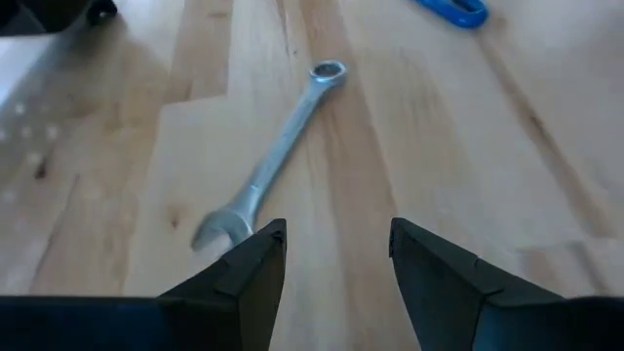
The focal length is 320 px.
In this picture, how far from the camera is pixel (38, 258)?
6.2 in
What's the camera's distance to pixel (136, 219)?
6.5 in
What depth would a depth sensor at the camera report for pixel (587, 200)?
5.6 in
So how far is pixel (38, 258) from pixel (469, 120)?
9.4 in
